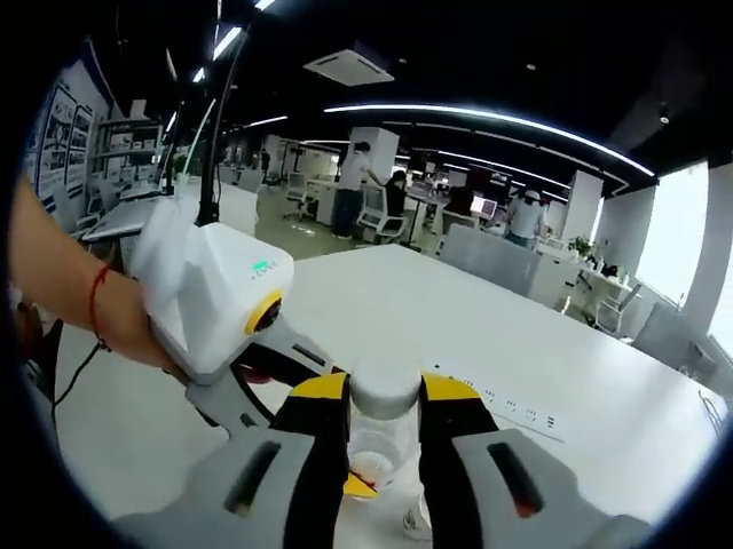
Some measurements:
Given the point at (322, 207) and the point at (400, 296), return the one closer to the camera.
the point at (400, 296)

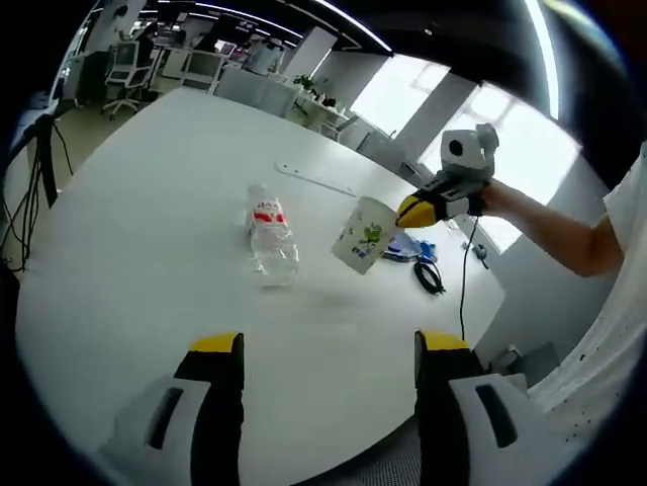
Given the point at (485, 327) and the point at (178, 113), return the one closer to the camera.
the point at (178, 113)

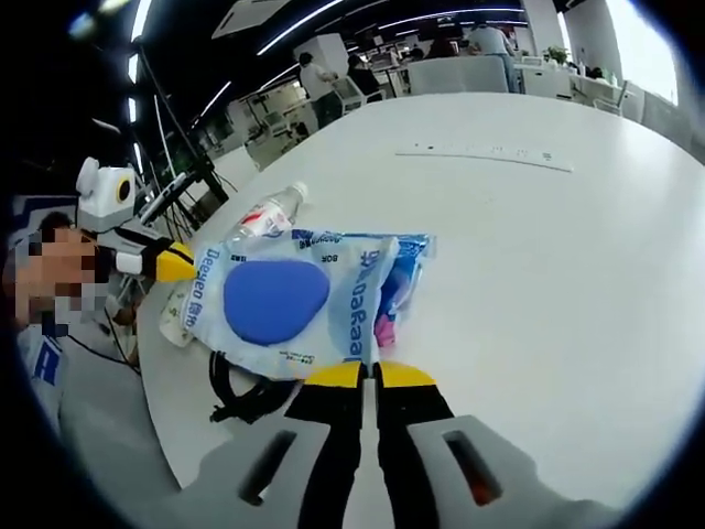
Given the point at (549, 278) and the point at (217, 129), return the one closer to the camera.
the point at (549, 278)

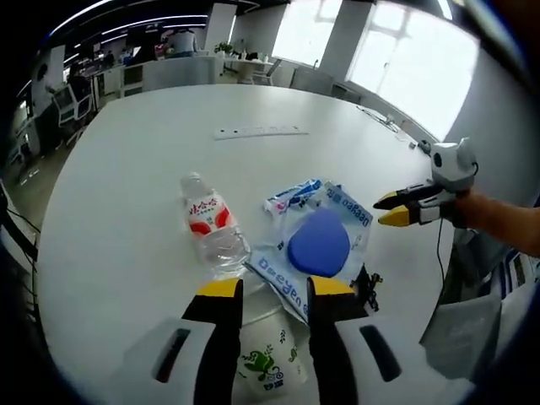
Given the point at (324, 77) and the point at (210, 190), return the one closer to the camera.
the point at (210, 190)

